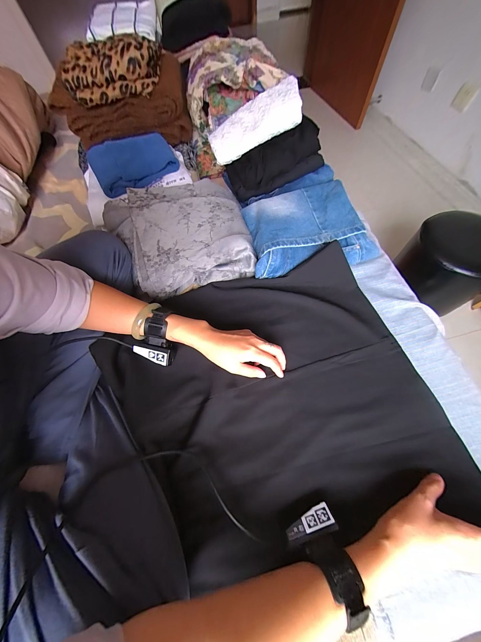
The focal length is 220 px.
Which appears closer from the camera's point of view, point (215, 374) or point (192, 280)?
point (215, 374)

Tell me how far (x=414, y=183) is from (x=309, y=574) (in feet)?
6.033

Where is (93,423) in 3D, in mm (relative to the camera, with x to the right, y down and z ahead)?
(-245, 171, 374)

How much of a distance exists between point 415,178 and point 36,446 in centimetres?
200.2

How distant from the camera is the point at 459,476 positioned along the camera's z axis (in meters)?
0.316

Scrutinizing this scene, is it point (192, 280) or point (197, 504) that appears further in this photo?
point (192, 280)

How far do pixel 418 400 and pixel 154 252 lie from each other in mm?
526

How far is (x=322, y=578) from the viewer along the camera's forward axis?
9.26 inches

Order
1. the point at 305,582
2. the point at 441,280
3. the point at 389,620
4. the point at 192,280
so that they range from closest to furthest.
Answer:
the point at 305,582 → the point at 389,620 → the point at 192,280 → the point at 441,280

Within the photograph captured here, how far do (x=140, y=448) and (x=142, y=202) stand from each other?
456 millimetres

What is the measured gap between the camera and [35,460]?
0.355 meters

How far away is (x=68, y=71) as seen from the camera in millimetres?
516

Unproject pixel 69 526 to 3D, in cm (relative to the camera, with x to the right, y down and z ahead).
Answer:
(-19.9, 23.9, 26.2)

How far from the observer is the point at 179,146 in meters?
0.655

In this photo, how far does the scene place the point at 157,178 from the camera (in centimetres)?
54.1

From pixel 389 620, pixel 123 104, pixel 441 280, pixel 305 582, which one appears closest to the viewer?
pixel 305 582

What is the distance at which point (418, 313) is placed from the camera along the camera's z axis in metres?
0.435

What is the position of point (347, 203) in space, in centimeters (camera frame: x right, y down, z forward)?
(23.4, -25.7, 49.2)

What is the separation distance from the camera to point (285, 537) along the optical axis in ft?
0.924

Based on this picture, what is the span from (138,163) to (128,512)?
2.195ft

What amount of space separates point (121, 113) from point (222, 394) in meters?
0.720

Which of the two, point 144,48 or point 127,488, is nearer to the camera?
point 127,488

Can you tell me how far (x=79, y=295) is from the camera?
331 millimetres
